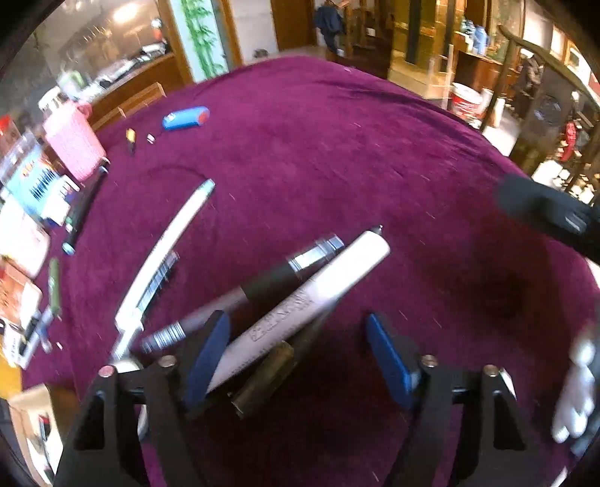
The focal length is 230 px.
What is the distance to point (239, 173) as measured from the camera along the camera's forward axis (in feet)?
0.63

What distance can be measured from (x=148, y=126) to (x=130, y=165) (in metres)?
0.12

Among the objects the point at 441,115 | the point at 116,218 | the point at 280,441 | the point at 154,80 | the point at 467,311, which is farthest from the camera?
the point at 154,80

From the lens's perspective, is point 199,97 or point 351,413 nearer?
point 351,413

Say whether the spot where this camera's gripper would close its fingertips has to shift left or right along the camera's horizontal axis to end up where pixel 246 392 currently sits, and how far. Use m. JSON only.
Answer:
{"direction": "left", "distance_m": 0.026}

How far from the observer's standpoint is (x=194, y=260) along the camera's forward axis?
151mm

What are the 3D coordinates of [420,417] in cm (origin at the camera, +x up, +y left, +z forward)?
(-4.6, -3.3, 4.5)

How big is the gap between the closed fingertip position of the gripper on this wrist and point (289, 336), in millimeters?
23

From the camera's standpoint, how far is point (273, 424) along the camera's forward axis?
9.5 cm

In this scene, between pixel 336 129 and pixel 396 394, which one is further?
pixel 336 129

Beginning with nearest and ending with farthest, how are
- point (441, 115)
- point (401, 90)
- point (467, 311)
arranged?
point (467, 311), point (441, 115), point (401, 90)

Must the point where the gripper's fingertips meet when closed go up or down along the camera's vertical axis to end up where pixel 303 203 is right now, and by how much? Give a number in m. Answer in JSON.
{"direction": "up", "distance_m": 0.070}

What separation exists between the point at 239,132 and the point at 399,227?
0.20 m

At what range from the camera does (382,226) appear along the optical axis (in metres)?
0.15

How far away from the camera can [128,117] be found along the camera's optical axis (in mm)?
351

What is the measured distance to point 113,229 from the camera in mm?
180

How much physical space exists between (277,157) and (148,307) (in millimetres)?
165

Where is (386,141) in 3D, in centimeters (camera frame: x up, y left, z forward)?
(11.2, -8.8, 20.1)

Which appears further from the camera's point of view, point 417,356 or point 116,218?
point 116,218

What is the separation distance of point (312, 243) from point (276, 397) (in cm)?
9.5

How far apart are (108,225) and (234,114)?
21.2 cm

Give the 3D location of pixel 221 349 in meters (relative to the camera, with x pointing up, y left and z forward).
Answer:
(-0.045, 0.036, 0.095)

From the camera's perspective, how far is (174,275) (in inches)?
5.75

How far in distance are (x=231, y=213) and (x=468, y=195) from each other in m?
0.20

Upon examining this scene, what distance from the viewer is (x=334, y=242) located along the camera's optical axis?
147 mm

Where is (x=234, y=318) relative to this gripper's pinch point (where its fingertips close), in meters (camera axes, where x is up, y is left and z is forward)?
(-0.004, 0.037, -0.004)

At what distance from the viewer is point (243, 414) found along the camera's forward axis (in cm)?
9.6
